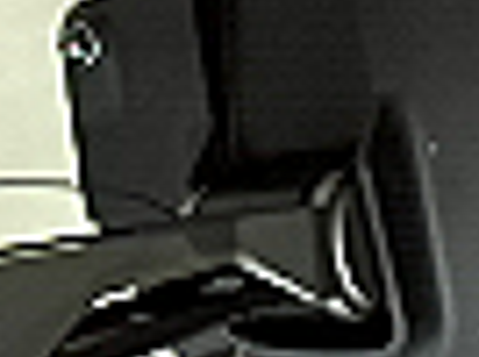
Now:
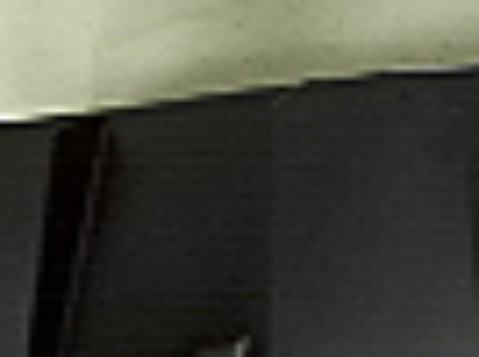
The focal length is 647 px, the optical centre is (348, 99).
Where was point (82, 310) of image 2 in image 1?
[240, 85]
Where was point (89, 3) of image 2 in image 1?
out of view
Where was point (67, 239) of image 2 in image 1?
[218, 40]
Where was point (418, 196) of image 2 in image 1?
out of view
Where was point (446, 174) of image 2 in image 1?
out of view
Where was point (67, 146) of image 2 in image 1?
out of view
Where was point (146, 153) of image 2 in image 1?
out of view
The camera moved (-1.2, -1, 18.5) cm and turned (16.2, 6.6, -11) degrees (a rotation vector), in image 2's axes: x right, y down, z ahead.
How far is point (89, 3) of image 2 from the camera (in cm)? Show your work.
Same point in image 1: out of view, so can't triangulate
Depth: about 87.1 cm
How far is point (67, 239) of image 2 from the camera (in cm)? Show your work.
Same point in image 1: (218, 40)
Lens distortion: small
Corrected for the turn = (218, 40) rotated by (-16.2, -6.6, 11) degrees = (133, 192)
Parallax in x = 133 - 67 = 66 px
Pixels from centre = 133 - 348 = -215 px
Depth = (focal length * move right - pixels from centre * move ahead) / parallax = (647 * (-1.2) - (-215) * 18.5) / 66 = (-776.4 - (-3977.5)) / 66 = 3201.1 / 66 = 48.5 cm
